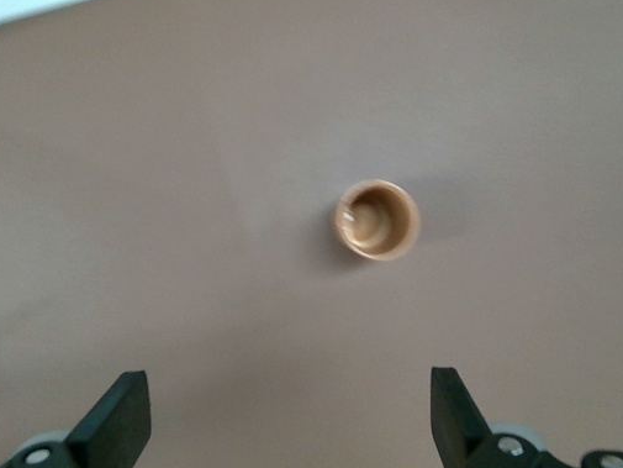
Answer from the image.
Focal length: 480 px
lateral move to align with the orange-brown cup (cm; count left as positive) = -8.0
the orange-brown cup z-depth (cm) = 58.9
